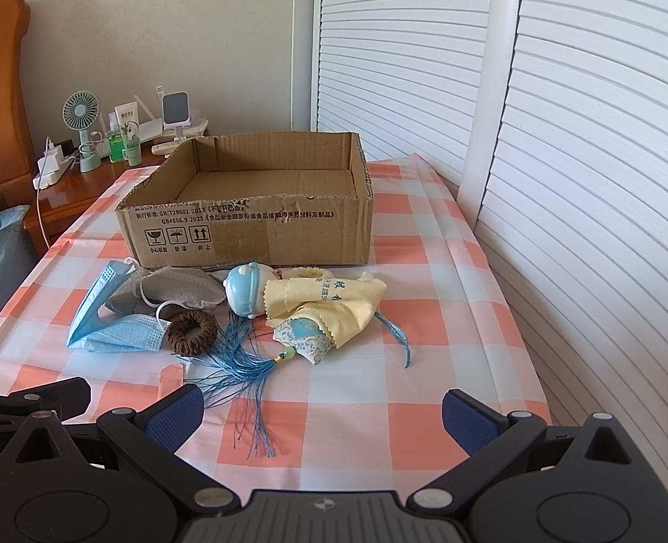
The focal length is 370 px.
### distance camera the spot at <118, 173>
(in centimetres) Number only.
74.1

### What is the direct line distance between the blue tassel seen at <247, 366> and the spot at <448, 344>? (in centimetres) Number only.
16.4

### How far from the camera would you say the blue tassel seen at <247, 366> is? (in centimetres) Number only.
27.1

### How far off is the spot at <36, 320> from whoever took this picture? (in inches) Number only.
11.8

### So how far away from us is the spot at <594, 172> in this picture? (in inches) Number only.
12.3

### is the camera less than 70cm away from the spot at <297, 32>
Nope

